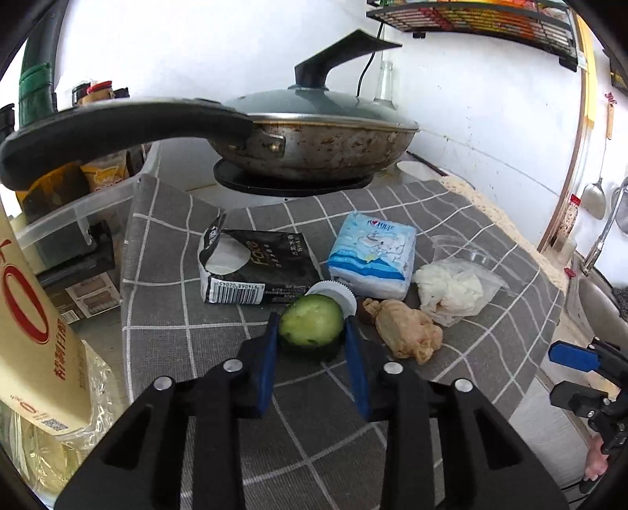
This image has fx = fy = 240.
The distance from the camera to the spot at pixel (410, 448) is 4.3 centimeters.
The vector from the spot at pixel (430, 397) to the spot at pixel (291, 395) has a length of 6.2 centimeters.
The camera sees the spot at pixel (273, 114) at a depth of 18.0 centimeters.
